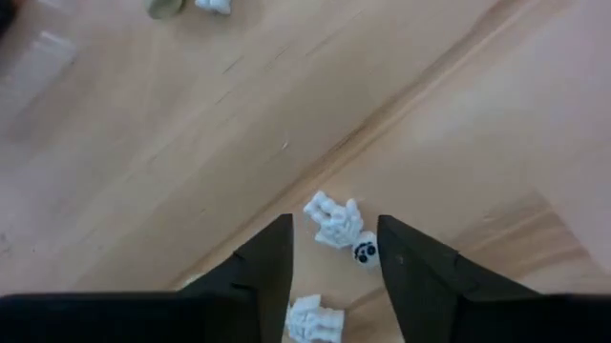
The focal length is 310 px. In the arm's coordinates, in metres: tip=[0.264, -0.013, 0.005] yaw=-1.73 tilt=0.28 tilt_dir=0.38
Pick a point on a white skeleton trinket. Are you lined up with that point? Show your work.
White skeleton trinket: at (336, 221)
Spot straight below the gripper: (339, 216)
Error right in the image ≈ -0.002 m
Error up in the image ≈ -0.001 m
Image right, in the arm's axes = (cos(yaw), sin(yaw)) = (cos(-1.73), sin(-1.73)) = (-0.159, -0.987)
Image up, in the arm's axes = (-sin(yaw), cos(yaw)) = (0.987, -0.159)
Move = error right × image right + error up × image up = -0.002 × (-0.159, -0.987) + (-0.001) × (0.987, -0.159) = (-0.001, 0.002) m
Goal = tip + move = (0.264, -0.013) + (-0.001, 0.002) = (0.263, -0.011) m
Length of the move = √((-0.001)² + 0.002²) = 0.002 m
Lined up (within 0.02 m)? 0.002 < 0.02, so yes
